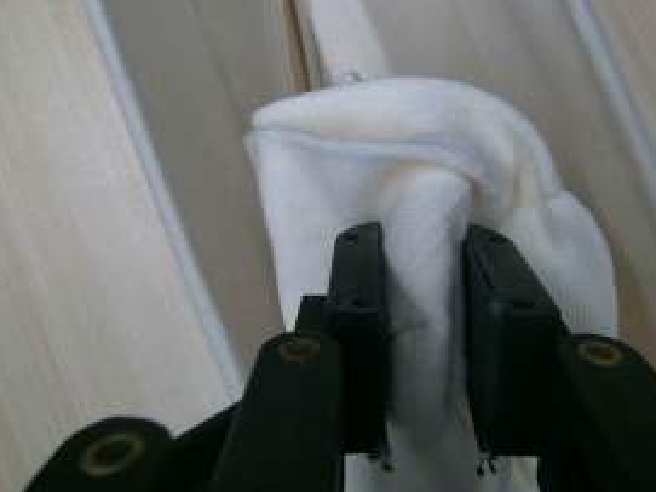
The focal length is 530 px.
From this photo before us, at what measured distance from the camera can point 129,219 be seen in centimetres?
22.6

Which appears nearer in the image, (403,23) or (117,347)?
(403,23)

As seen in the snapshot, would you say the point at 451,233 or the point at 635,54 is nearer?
the point at 451,233

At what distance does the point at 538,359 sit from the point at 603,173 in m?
0.069

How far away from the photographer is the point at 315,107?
4.64 inches

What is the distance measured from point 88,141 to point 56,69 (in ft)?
0.115

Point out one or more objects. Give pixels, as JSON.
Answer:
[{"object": "white cloth", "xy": [424, 180]}]

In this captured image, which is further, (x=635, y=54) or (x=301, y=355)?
(x=635, y=54)

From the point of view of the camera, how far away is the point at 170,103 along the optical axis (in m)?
0.140

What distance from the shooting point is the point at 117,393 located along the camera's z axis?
0.745ft

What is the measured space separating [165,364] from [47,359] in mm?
51

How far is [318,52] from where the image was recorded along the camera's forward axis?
208 mm

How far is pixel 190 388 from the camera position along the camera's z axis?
223mm

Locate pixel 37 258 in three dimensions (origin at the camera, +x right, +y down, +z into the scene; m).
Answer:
(-0.122, 0.005, 0.232)

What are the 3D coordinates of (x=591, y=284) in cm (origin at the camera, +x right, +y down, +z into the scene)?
(5.6, 0.8, 10.8)

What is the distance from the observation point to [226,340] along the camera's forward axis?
4.41 inches

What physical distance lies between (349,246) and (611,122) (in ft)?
0.220

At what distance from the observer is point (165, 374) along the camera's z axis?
224mm
